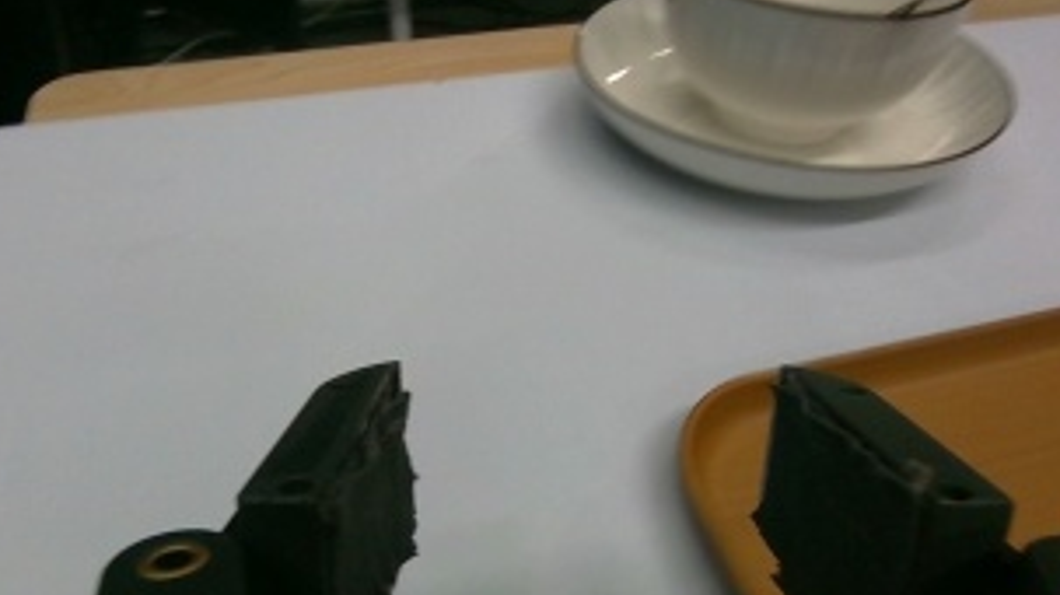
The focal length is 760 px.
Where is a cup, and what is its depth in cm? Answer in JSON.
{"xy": [802, 50], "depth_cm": 26.4}
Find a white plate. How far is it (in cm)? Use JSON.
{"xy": [921, 138], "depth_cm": 32.3}
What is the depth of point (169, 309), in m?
0.26
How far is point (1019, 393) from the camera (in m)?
0.23
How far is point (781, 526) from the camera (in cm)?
9.8
